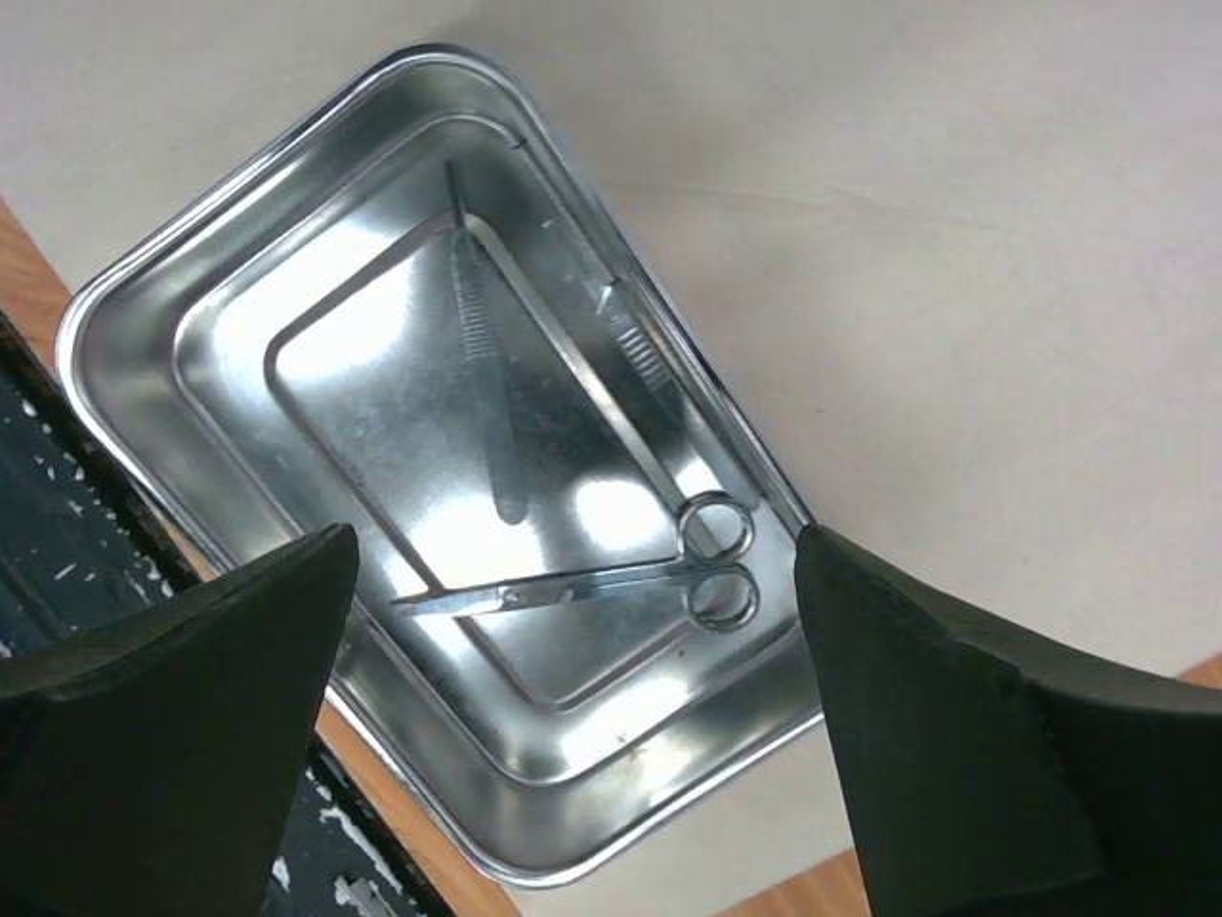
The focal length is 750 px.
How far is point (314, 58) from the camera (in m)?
0.24
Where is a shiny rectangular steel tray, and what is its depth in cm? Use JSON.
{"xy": [291, 363], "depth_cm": 25.6}
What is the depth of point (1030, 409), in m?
0.27
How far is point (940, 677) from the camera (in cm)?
8.7
